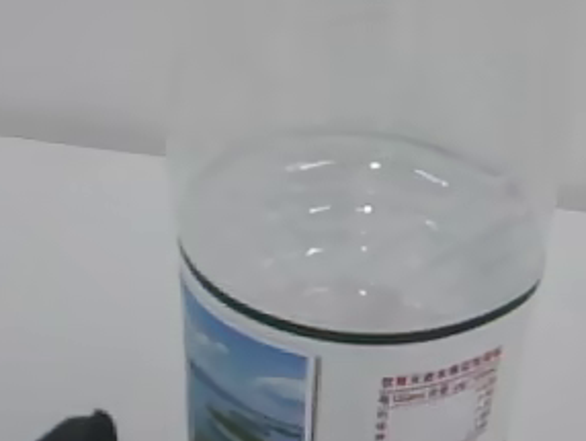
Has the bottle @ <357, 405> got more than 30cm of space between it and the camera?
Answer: no
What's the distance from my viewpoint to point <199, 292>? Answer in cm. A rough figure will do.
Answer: around 15cm
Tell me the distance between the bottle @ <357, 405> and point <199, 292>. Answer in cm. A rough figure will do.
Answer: around 3cm
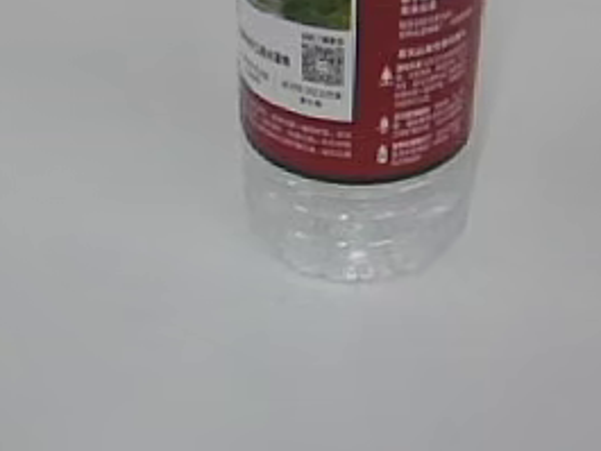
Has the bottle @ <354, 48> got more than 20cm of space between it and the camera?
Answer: yes
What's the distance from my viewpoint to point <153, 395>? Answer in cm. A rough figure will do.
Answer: around 27cm
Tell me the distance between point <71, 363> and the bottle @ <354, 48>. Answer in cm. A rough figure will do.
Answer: around 11cm
